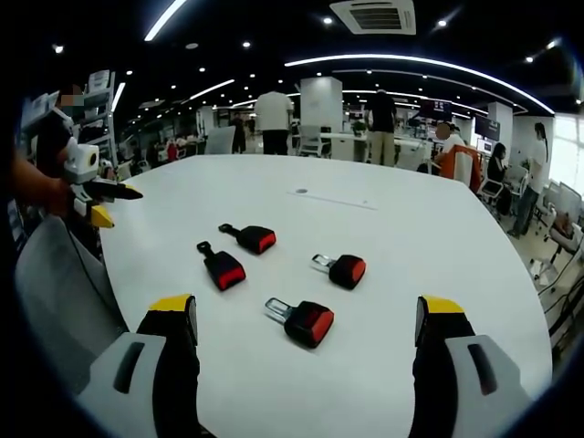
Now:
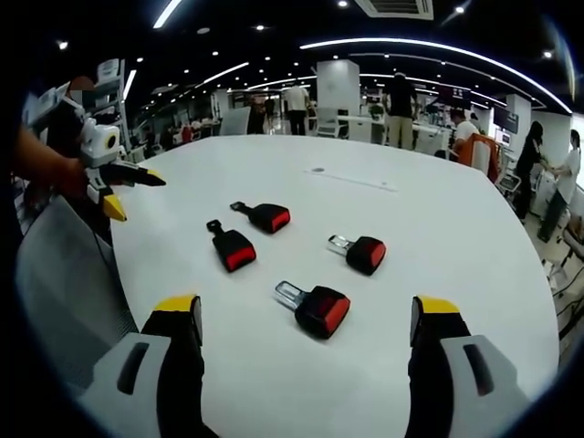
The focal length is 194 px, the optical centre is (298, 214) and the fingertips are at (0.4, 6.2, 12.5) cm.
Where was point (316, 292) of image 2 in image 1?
[302, 306]
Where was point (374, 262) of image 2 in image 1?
[355, 277]
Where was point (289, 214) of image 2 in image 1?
[275, 236]
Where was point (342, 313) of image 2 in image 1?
[327, 324]
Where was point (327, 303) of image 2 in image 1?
[313, 316]
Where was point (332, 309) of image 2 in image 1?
[318, 321]
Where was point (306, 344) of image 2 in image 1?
[295, 353]
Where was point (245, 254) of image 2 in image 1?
[235, 274]
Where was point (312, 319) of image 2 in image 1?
[300, 330]
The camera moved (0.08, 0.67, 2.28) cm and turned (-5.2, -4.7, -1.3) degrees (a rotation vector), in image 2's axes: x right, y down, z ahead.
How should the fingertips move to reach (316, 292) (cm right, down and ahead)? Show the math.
In image 1: (302, 306)
Lens distortion: small
With the camera's turn undone = (302, 306) rotated by (5.2, 4.7, 1.3) degrees = (316, 286)
Shift in y = 286 − 292 = -6 px, too small to triangulate
Depth by eye ≈ 20.1 cm
Right of the camera ≈ 2.0 cm
Down from the camera ≈ 8.6 cm
From the fingertips = (right, down, depth) − fingertips = (2.0, 8.6, 20.1) − (0.4, 6.2, 12.5) = (1.6, 2.4, 7.6) cm
Between the fingers? no
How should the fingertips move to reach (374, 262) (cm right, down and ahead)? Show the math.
In image 1: (355, 277)
Lens distortion: small
With the camera's turn undone = (355, 277) rotated by (5.2, 4.7, 1.3) degrees = (370, 261)
Shift in x = 370 − 374 = -4 px, too small to triangulate
Depth by eye ≈ 24.2 cm
Right of the camera ≈ 10.4 cm
Down from the camera ≈ 6.5 cm
From the fingertips = (right, down, depth) − fingertips = (10.4, 6.5, 24.2) − (0.4, 6.2, 12.5) = (10.0, 0.3, 11.7) cm
Between the fingers? no
